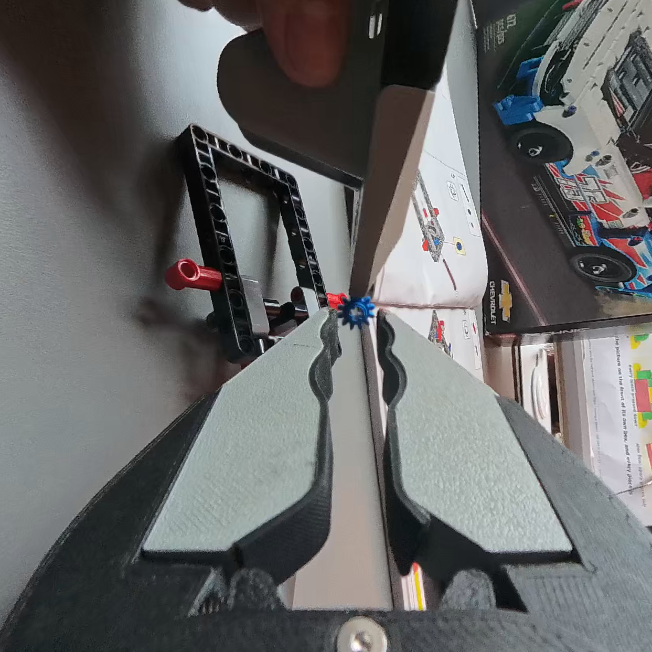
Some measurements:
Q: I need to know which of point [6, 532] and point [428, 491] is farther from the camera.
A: Point [6, 532] is the farther one.
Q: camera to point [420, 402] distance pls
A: The depth is 9.1 centimetres.
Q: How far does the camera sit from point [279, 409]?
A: Point [279, 409] sits about 9.1 centimetres away.
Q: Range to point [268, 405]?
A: About 9.2 centimetres from the camera.
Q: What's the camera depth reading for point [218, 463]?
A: It's 7.8 centimetres away.
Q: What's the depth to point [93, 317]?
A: Approximately 13.1 centimetres.
